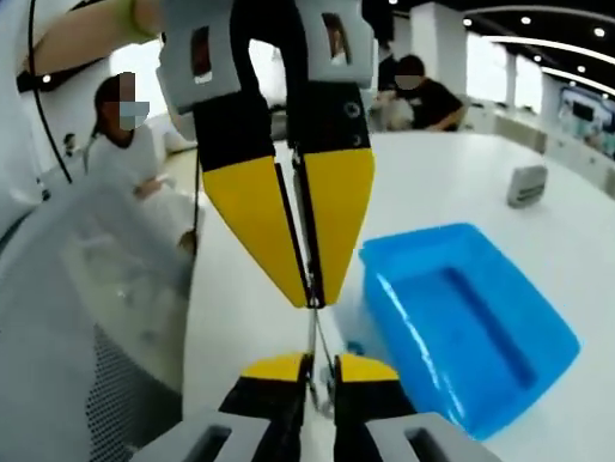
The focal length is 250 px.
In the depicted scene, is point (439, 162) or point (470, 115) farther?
point (470, 115)

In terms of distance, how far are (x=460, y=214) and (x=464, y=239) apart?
139 mm

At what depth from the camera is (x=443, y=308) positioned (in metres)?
0.193

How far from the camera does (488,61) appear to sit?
3054mm

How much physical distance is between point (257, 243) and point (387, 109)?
7.760ft

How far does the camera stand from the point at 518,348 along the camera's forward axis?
0.134m

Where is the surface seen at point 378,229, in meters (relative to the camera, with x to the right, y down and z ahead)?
(0.088, -0.002, 0.307)

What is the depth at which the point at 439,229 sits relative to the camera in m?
0.208

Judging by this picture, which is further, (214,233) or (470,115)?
(470,115)

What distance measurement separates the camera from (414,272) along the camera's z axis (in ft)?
0.731

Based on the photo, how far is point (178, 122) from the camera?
0.066 m

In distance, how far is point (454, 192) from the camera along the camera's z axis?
0.385 m

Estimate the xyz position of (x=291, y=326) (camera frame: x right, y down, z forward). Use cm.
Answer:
(-1.4, 7.8, 19.9)

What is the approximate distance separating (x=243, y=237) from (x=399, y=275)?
18.7 cm

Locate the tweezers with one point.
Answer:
[315, 338]

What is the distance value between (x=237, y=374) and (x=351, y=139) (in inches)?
6.89

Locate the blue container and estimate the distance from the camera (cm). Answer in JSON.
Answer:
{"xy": [470, 326], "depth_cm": 17.2}

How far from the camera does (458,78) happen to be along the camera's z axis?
2.782 metres

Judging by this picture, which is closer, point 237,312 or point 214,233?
point 237,312
